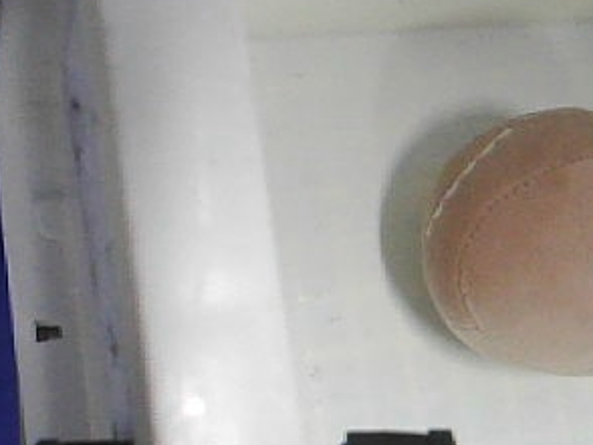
Of the point at (416, 242) and the point at (218, 216), which sits deeper in the scene?
point at (416, 242)
Which one is deeper in the image, the point at (430, 230) or the point at (202, 351)?
point at (430, 230)
The point at (313, 192) closer than 200 mm to the lens? (Y/N)
N.
How far away from the viewer does the point at (404, 117) sit? Use mm. Digits only.
349
At what distance from the camera does the point at (390, 143) appear? Use mm. Digits only.
345
Not the pixel distance, the real one: how far is the point at (404, 117) from the point at (390, 143)? Use mm. Digits only.
11
How far apart are the point at (313, 192) and the point at (416, 242) in real space, point to point? Use mm. Digits only.
40
